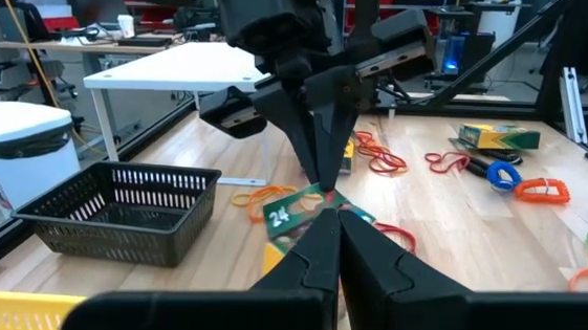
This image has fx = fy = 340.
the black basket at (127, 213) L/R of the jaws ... left
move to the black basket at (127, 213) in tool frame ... 0.220 m to the left / 0.126 m down / 0.252 m forward
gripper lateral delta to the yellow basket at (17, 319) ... 0.195 m to the left
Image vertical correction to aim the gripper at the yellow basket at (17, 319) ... down
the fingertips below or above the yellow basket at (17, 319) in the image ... above
